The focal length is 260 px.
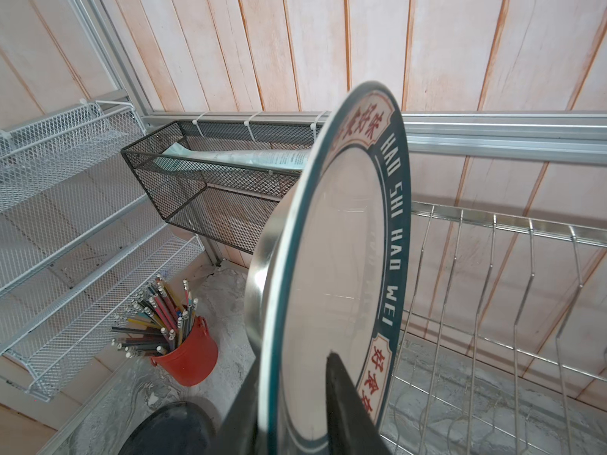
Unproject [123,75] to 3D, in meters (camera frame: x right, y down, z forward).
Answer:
(-0.330, -0.261, 0.455)

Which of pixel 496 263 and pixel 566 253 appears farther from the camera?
pixel 496 263

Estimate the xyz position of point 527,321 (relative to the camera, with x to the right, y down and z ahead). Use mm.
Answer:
(320, 126, 378)

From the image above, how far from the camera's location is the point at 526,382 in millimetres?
412

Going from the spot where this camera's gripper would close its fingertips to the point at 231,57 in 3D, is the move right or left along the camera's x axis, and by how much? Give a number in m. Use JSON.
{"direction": "left", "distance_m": 0.102}

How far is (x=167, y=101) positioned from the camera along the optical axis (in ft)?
1.556

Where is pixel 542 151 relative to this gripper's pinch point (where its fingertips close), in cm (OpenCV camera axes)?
(20.9, -11.0, 13.0)

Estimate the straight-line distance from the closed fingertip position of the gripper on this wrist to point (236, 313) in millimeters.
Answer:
536

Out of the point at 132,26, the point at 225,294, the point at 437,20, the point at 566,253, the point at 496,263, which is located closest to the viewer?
the point at 437,20

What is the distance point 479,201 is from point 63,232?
65.8 centimetres

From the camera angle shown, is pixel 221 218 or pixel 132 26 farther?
pixel 221 218

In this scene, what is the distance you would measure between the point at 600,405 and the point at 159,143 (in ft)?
2.454

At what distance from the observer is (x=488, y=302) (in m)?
0.393

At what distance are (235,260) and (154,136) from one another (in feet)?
1.249

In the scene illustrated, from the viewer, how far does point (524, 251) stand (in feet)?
1.076

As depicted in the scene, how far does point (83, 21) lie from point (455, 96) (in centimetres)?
57.1

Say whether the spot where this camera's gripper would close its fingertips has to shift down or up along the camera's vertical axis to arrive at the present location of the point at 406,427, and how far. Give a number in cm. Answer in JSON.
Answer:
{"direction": "down", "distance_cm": 23.3}

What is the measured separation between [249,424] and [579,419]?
1.787 feet

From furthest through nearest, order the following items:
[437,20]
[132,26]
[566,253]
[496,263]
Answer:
[132,26] → [496,263] → [566,253] → [437,20]

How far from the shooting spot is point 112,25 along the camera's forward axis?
0.423m

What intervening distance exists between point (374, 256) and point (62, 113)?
0.511 m

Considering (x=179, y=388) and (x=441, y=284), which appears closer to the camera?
(x=441, y=284)

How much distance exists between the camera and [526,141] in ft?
0.750

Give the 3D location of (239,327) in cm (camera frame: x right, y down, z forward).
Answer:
(-14.2, 20.6, 56.0)

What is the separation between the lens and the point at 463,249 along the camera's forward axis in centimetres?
36.7

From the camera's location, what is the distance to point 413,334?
0.490 meters

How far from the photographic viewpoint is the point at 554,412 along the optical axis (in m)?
0.382
